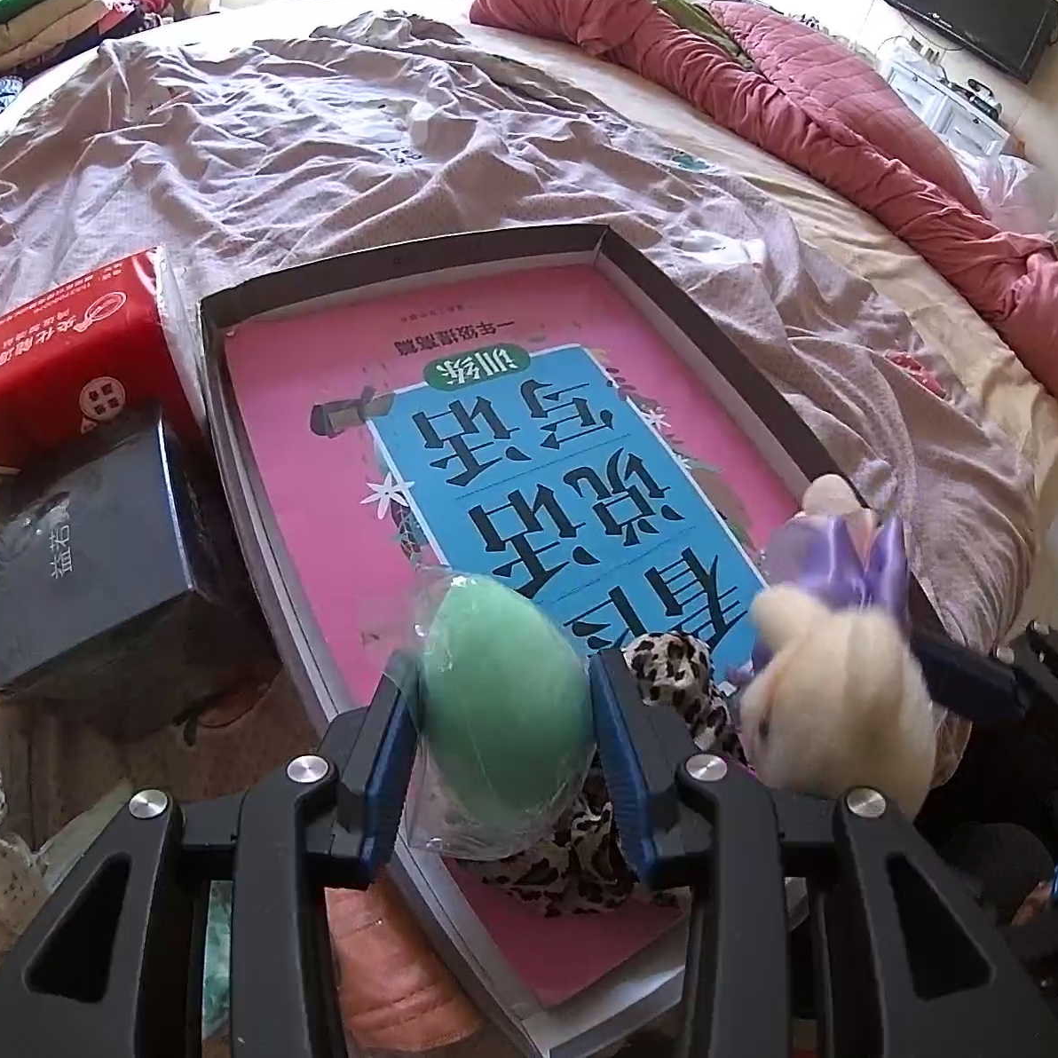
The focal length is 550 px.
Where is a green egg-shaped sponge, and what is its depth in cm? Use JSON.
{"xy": [507, 719], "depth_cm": 9.9}
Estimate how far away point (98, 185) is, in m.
0.278
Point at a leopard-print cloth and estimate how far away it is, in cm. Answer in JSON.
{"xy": [576, 872], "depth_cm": 12.7}
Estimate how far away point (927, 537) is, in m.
0.251
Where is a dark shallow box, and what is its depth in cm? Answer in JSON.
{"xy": [122, 611], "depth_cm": 10.7}
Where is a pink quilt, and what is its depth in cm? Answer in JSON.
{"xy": [827, 154], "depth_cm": 50.6}
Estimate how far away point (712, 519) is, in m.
0.220
